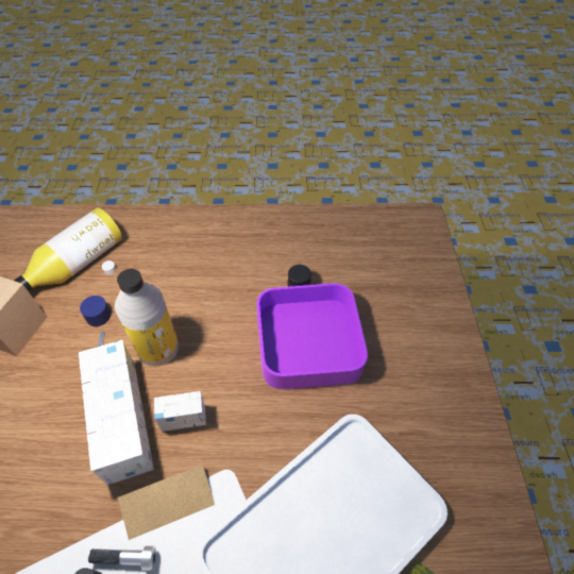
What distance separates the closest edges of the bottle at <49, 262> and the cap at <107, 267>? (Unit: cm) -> 1.6 cm.
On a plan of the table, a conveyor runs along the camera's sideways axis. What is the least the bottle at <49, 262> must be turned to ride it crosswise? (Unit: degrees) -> 37 degrees.
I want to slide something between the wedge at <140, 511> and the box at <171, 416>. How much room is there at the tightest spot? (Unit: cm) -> 5.7 cm.
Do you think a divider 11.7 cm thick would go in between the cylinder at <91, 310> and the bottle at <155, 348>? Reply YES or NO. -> NO.
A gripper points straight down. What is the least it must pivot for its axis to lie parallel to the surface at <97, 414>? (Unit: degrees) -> 90 degrees.
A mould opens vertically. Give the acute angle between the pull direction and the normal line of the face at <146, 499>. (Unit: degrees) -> 17 degrees.
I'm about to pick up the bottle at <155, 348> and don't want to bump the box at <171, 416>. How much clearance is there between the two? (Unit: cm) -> 7.2 cm.
